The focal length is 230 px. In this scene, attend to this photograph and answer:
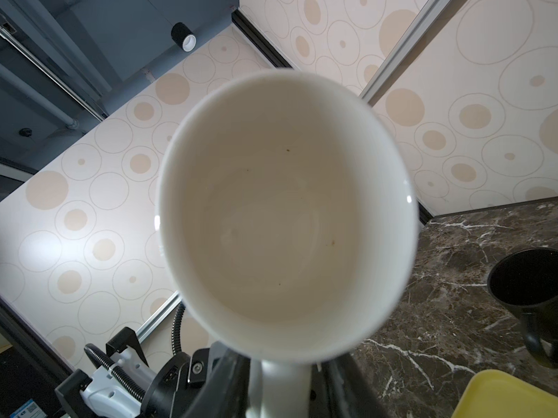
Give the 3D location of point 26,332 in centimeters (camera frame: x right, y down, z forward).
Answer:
(-62.9, 28.7, 60.6)

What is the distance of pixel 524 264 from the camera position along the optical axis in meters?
0.309

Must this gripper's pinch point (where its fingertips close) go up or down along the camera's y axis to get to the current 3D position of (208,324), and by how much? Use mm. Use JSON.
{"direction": "up", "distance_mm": 22}

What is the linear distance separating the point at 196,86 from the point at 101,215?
47.0cm

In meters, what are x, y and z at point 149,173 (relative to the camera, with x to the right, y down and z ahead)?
(-0.391, -0.102, 0.720)

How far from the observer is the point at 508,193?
1.785 ft

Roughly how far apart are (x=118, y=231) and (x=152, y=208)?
0.106m

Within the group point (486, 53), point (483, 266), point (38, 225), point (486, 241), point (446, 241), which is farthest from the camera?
point (38, 225)

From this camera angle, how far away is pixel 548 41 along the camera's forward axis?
13.58 inches

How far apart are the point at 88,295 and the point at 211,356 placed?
69.9 cm

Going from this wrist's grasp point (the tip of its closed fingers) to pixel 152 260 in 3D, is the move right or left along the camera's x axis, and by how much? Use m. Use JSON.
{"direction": "left", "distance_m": 0.365}

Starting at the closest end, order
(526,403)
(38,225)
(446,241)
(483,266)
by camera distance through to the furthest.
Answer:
(526,403), (483,266), (446,241), (38,225)

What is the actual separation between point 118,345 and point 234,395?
1.190 feet

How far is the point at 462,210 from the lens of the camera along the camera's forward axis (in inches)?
26.77

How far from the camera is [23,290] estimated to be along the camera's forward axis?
2.085 ft

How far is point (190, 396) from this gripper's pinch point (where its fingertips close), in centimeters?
11.1

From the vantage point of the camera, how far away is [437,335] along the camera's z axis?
0.438 meters

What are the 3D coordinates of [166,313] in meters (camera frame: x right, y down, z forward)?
(-0.309, 0.269, 0.657)

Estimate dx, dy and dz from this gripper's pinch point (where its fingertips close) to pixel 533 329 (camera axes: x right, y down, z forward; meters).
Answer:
(0.280, 0.075, 0.156)

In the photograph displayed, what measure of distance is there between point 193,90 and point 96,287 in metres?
0.621

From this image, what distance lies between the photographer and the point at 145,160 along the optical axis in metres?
0.724

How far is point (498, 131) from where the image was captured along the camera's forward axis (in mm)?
476

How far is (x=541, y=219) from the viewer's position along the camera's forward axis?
17.23 inches

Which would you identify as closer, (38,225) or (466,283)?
(466,283)

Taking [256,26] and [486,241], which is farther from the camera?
[256,26]

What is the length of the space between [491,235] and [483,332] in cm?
23.3

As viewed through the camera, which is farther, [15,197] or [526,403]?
[15,197]
